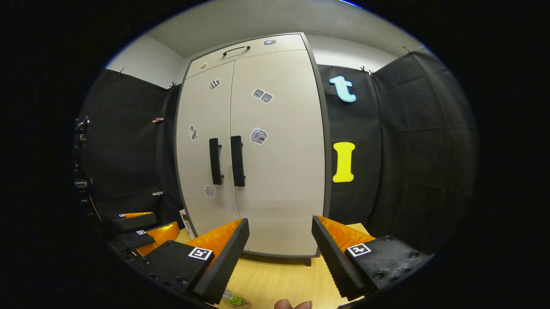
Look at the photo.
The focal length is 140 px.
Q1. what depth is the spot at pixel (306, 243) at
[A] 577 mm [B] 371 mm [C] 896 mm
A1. [B]

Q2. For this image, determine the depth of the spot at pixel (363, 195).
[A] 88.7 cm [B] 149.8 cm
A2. [A]

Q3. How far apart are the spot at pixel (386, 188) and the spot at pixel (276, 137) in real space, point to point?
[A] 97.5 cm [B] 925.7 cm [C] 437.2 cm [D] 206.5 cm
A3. [A]

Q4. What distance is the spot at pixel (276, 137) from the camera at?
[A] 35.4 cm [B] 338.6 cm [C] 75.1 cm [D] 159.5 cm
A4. [A]

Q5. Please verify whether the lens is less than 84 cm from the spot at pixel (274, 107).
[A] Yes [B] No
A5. [A]

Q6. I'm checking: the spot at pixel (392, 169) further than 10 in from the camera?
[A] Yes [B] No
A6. [A]

